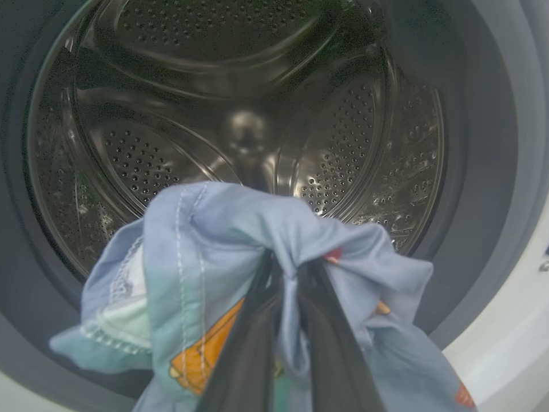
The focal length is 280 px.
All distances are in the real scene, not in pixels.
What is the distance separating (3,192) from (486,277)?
313mm

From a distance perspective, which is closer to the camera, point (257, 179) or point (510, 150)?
point (510, 150)

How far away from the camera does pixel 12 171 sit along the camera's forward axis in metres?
0.172

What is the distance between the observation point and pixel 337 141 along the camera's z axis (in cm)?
51.7

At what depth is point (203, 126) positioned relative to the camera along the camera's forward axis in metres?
0.474

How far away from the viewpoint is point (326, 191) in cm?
56.1

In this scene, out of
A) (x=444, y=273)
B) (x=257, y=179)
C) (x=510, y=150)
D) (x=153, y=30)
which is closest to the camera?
(x=510, y=150)

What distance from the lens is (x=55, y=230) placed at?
0.693 feet

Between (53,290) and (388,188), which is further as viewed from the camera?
(388,188)

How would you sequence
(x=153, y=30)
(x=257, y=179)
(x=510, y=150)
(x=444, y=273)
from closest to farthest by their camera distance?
(x=510, y=150)
(x=444, y=273)
(x=153, y=30)
(x=257, y=179)

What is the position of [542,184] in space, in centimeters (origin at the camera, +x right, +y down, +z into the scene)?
(16.5, -1.3, 15.8)

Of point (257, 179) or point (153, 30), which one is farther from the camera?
point (257, 179)

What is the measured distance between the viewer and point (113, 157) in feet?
1.529

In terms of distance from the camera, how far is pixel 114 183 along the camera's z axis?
477mm

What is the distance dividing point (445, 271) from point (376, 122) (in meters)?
0.354

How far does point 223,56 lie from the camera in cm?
43.2

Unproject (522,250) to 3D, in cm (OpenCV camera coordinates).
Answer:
(17.7, 3.3, 18.6)

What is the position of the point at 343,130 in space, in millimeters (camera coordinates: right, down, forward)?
(127, -140, 510)

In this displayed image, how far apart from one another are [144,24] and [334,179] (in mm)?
394

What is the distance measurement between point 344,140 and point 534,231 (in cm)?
37.3

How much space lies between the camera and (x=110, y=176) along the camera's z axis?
1.546 ft

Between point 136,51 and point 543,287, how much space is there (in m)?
0.545

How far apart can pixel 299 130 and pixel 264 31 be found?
163mm
